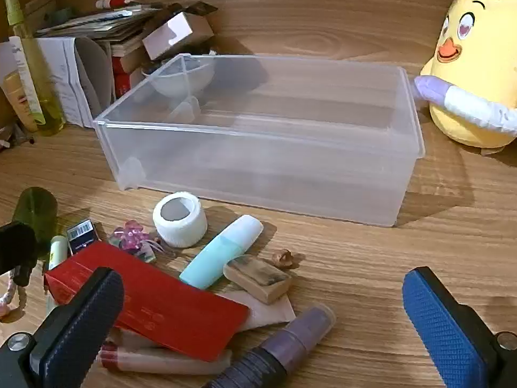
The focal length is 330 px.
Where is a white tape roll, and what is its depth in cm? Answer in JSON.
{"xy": [177, 218], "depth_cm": 25.4}
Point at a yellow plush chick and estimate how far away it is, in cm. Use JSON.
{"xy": [492, 44], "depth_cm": 22.8}
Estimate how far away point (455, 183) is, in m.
0.275
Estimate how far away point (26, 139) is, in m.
0.405
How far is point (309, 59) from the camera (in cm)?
32.9
